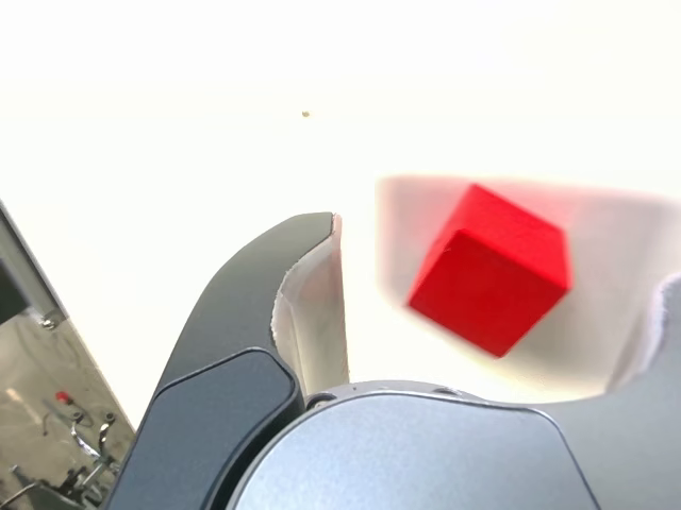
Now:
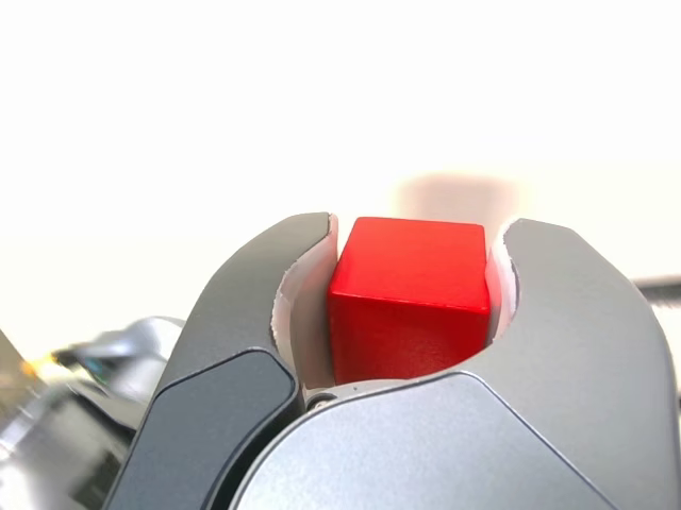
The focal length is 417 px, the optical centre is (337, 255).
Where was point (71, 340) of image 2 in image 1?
hidden
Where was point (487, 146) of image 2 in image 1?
out of view
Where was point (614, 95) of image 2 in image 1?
out of view
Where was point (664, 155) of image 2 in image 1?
out of view
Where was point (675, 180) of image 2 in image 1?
out of view
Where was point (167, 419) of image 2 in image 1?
on the gripper
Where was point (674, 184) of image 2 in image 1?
out of view
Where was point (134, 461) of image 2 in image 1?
on the gripper
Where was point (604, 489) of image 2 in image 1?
out of view
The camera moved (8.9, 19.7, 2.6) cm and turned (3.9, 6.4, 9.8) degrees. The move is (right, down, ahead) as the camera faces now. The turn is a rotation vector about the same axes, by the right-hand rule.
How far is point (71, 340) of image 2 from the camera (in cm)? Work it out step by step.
Same point in image 1: hidden, so can't triangulate
Depth ≈ 35.3 cm
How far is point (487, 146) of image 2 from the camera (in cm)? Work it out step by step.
Same point in image 1: out of view, so can't triangulate
Depth ≈ 20.7 cm
